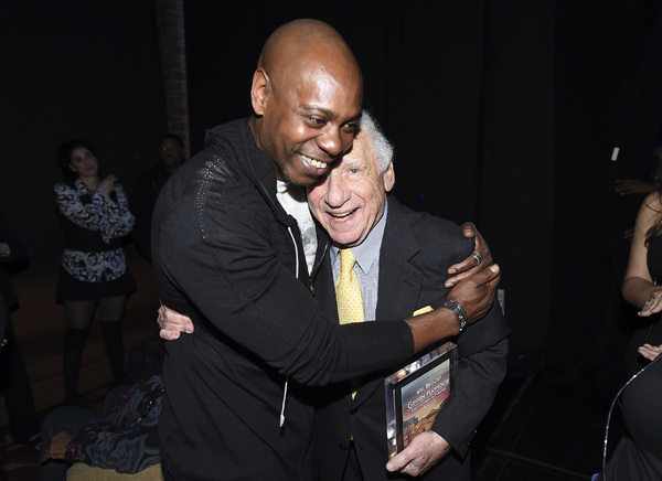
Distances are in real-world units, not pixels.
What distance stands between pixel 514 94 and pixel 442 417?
2944 mm

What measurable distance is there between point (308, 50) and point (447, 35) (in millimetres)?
3114

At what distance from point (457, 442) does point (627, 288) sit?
128 cm

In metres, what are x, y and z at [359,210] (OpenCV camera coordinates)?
(0.09, -0.09, 1.46)

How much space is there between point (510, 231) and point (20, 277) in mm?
4240

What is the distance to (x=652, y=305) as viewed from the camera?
177 centimetres

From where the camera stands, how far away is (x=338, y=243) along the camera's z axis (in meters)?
1.54

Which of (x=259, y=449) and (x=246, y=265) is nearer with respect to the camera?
(x=246, y=265)

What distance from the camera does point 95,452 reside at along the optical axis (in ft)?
5.56

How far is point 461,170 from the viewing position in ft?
12.6

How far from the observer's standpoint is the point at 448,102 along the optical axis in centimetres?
380

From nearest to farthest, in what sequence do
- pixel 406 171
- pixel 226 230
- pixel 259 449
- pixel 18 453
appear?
pixel 226 230 → pixel 259 449 → pixel 18 453 → pixel 406 171

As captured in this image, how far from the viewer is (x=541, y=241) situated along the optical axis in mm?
3701

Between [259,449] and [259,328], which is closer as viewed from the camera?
[259,328]

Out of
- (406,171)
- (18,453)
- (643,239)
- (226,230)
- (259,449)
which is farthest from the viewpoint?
(406,171)

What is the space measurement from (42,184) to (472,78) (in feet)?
12.7

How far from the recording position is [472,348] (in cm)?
148

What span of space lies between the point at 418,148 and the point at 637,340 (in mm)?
2382

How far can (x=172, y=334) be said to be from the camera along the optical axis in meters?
1.28

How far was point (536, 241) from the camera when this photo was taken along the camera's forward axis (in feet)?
12.2

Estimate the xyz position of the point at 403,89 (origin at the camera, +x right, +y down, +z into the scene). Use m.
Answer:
(0.62, -1.28, 3.99)

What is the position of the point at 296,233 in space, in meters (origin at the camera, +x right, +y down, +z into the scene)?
(-0.09, -0.02, 1.23)

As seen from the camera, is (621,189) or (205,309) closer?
(205,309)
